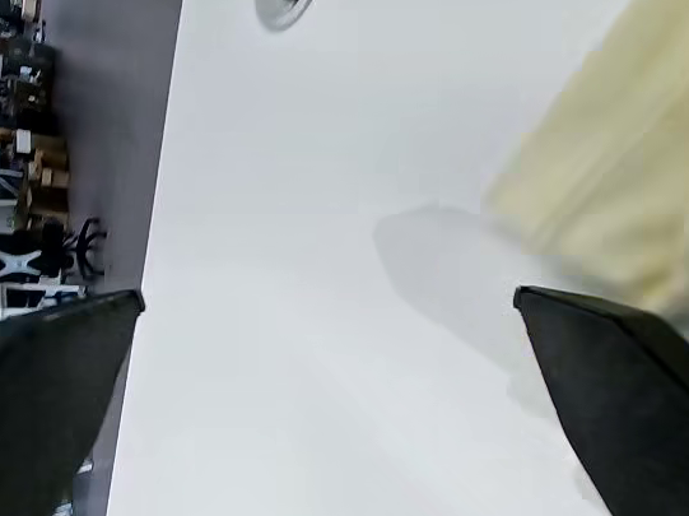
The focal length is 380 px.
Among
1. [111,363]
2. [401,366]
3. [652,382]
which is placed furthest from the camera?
[401,366]

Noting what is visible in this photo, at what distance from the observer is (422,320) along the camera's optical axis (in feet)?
0.483

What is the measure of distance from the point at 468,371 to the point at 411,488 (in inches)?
2.09

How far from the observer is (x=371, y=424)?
0.523 ft

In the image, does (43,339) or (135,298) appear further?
(135,298)

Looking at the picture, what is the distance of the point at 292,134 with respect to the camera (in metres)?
0.234

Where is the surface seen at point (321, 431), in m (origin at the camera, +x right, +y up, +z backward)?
(-0.011, -0.085, -0.182)

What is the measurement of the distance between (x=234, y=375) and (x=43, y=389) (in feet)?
0.642

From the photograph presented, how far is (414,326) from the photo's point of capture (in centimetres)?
15.0

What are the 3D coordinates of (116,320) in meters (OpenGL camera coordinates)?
(-0.053, -0.015, -0.091)

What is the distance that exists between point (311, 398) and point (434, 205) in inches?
4.43

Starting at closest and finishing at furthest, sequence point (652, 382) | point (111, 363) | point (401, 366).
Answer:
point (652, 382), point (111, 363), point (401, 366)

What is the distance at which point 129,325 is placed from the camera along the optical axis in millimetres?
96

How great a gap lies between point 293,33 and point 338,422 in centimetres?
22.3

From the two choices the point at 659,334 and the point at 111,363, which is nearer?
the point at 659,334

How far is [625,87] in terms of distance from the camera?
0.098 m

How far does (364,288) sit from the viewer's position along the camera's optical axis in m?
0.173

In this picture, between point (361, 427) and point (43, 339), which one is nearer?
point (43, 339)

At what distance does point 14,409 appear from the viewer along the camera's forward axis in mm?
60

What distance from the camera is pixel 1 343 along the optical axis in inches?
2.41

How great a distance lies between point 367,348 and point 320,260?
55mm

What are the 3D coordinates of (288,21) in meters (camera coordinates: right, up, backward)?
(-0.034, 0.143, -0.250)
